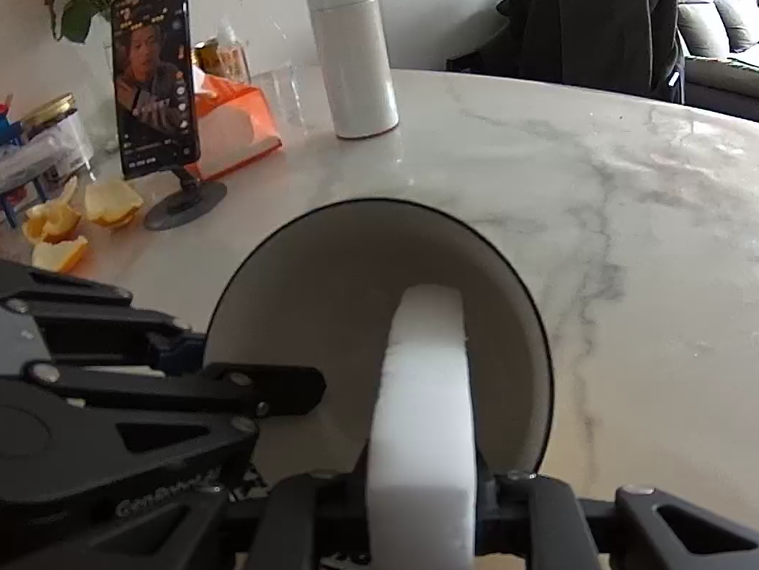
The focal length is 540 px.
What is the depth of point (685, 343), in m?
0.24
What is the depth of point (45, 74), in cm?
54.5
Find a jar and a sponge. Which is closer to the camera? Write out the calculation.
Jar: pixel (55, 120), depth ~ 54.8 cm
Sponge: pixel (426, 415), depth ~ 9.2 cm
Comparison: 9.2 < 54.8
Answer: sponge
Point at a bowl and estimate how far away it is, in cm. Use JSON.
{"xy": [307, 308], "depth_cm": 17.9}
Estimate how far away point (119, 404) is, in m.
0.12
